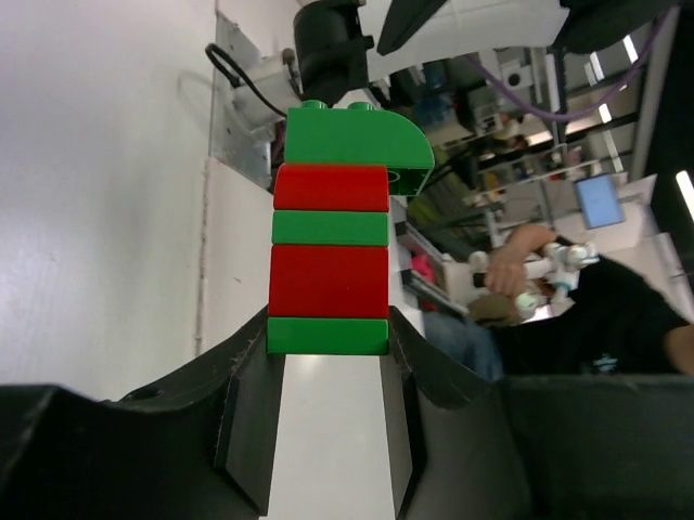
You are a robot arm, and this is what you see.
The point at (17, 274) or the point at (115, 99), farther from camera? The point at (115, 99)
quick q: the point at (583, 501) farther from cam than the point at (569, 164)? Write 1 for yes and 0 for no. 0
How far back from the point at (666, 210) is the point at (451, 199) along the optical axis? ~1103 mm
